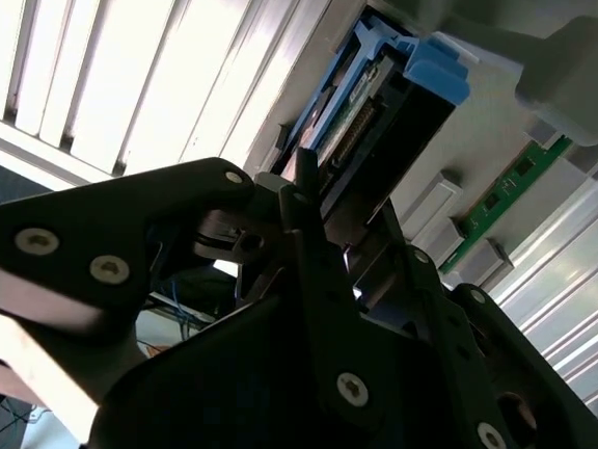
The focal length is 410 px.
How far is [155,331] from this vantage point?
1.337m

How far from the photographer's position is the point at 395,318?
0.112 meters

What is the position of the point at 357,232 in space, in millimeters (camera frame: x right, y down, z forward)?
(20, 3, 142)

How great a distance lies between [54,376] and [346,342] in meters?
0.049

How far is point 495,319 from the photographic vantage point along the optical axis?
4.42 inches

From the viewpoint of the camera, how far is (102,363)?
6.8 cm

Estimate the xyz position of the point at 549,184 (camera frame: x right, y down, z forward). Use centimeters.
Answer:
(17.3, -2.8, 28.0)

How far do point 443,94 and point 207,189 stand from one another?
0.233 ft

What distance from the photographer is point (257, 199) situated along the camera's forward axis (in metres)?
0.117

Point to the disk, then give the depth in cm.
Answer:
(386, 110), 12.1 cm

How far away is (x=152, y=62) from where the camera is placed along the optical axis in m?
0.262

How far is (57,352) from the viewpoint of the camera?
0.218ft

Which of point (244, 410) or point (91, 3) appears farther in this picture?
point (91, 3)

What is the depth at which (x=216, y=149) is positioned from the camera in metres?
0.290

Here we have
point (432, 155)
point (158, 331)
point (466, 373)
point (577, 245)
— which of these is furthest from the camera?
point (158, 331)

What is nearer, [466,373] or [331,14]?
[466,373]

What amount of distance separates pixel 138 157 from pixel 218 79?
8.5 cm

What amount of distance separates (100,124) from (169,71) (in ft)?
0.217
